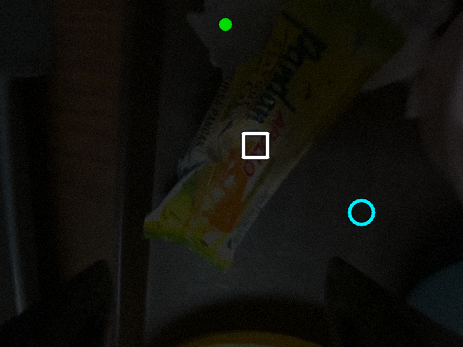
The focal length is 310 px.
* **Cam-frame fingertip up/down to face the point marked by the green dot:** Up.
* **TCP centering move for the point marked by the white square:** 0.6 inches to the right and 1.2 inches up.
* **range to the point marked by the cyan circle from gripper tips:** 3.7 inches.
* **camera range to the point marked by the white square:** 4.9 inches.
